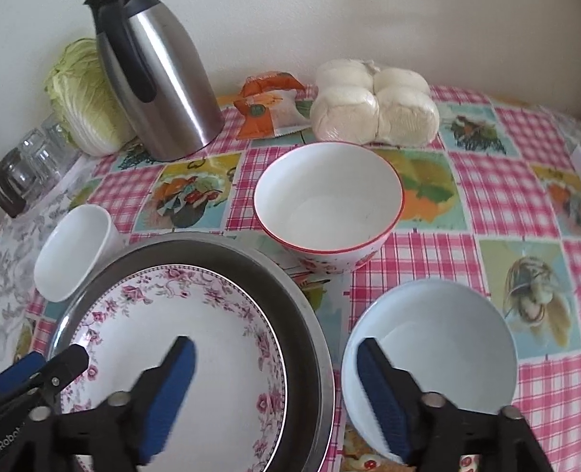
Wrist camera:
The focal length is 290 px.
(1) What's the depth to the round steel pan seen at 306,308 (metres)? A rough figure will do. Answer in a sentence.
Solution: In camera coordinates, the round steel pan seen at 306,308 has a depth of 0.17 metres.
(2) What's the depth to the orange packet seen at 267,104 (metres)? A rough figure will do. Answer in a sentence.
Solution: In camera coordinates, the orange packet seen at 267,104 has a depth of 0.34 metres.
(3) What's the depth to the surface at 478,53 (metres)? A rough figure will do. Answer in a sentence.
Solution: In camera coordinates, the surface at 478,53 has a depth of 0.36 metres.
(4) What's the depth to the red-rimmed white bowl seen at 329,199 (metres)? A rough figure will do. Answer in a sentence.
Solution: In camera coordinates, the red-rimmed white bowl seen at 329,199 has a depth of 0.28 metres.
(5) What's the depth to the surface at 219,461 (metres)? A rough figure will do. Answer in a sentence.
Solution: In camera coordinates, the surface at 219,461 has a depth of 0.14 metres.
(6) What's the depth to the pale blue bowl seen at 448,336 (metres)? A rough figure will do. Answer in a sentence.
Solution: In camera coordinates, the pale blue bowl seen at 448,336 has a depth of 0.17 metres.
